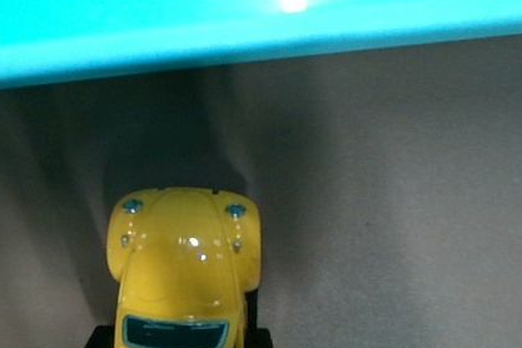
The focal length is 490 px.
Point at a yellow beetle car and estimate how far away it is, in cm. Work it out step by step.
Position in the image: (179, 341)
Opposite edges: (115, 338), (244, 334)
Span in pixels = √((244 - 115)² + (338 - 334)²) = 129 px
Real span ≈ 3.7 cm
Depth = focal length · real span / span in pixels = 490 · 3.7 / 129 = 14.1 cm
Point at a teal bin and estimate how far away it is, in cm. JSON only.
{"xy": [220, 40], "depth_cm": 9.3}
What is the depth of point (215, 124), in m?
0.160
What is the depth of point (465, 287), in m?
0.162
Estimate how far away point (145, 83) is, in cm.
16.0
